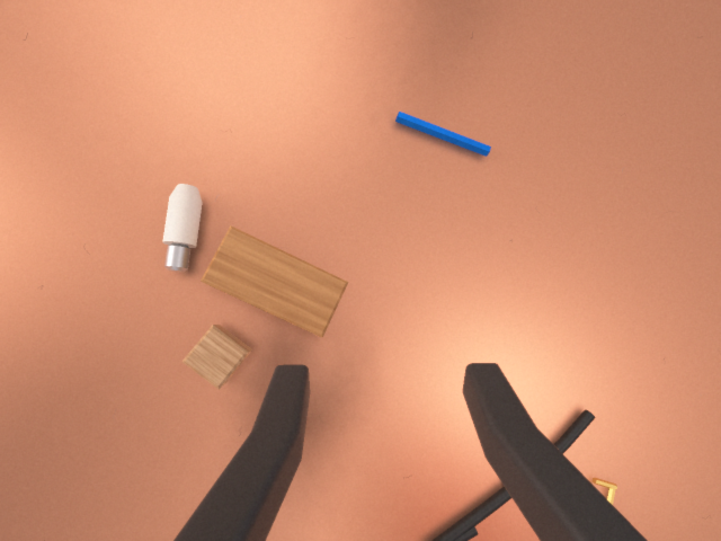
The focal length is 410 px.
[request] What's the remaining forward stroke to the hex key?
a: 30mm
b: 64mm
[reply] b
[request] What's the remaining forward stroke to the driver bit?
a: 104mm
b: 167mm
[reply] b
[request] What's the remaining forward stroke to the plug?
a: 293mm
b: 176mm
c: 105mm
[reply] c
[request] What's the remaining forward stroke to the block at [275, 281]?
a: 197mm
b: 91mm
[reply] b
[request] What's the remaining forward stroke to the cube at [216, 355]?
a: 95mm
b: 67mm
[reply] b
